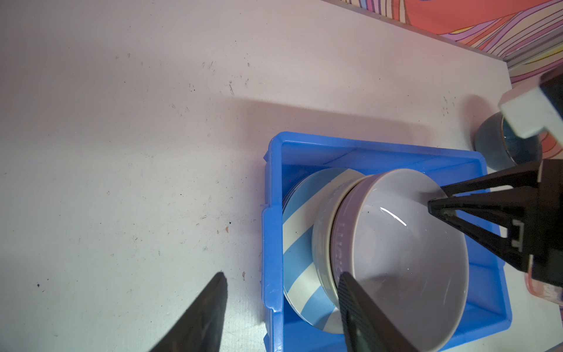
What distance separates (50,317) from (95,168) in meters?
0.15

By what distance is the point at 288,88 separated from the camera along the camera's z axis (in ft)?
1.11

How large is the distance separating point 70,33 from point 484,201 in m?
0.49

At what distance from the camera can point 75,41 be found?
25.1 centimetres

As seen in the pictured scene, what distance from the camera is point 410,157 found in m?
0.30

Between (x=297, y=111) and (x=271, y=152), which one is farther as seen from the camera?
(x=297, y=111)

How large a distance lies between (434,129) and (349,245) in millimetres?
424

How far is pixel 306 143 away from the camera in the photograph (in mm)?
224

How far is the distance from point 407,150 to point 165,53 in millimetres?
367

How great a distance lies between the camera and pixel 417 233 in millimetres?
236

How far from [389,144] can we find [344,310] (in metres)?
0.23

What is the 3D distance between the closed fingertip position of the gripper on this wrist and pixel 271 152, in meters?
0.14

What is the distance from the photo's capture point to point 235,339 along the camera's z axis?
0.842 ft

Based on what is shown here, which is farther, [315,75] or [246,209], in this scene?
[315,75]

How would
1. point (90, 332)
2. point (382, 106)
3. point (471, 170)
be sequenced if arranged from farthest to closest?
point (382, 106)
point (471, 170)
point (90, 332)

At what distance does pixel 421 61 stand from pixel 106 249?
66.8 cm

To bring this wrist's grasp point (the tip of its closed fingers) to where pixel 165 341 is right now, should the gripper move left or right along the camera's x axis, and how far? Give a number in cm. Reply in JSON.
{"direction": "left", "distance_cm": 3.4}

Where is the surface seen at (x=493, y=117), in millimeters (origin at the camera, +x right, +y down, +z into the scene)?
(474, -117, 442)

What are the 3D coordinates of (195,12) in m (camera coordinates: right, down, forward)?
(-0.138, -0.235, 0.308)

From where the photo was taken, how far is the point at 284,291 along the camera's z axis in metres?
0.23

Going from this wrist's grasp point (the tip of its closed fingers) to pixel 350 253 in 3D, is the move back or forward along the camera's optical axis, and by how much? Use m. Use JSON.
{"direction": "forward", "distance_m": 0.069}

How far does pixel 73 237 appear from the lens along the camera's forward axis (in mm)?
222

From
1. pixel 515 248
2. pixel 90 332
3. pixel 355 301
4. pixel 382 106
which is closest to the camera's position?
pixel 355 301

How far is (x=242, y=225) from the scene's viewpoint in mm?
281

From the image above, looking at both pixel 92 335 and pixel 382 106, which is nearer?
pixel 92 335

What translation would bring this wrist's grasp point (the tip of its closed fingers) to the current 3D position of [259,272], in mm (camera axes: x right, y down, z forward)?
(-33, 81, 184)

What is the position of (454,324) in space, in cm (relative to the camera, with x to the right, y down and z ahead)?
(15.8, 13.1, 18.1)
